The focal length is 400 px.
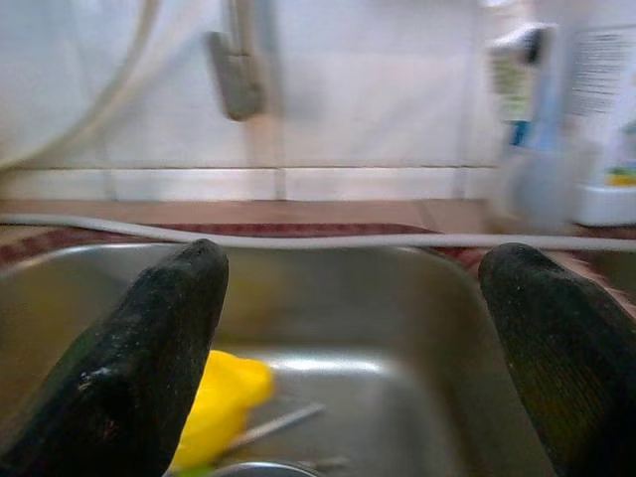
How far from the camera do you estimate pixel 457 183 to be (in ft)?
1.42

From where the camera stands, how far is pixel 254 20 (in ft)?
1.20

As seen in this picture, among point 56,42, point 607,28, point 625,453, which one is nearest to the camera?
point 625,453

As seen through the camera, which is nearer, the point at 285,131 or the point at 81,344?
the point at 81,344

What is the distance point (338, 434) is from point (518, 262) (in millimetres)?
313

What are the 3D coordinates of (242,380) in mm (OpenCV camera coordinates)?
(-64, 124, 339)

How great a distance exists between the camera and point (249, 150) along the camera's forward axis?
1.380 ft

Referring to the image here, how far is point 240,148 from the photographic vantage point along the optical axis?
1.377 ft

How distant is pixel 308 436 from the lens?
1.135ft

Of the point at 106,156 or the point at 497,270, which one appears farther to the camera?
the point at 106,156

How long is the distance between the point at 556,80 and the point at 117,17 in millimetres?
378

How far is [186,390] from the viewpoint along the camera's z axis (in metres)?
0.07

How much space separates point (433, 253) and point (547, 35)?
6.93 inches

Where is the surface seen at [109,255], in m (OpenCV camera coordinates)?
(-0.193, 0.020, 0.368)

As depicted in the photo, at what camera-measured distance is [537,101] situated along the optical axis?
0.969ft

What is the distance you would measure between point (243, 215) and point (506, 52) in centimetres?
26.8

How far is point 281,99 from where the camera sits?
15.72 inches
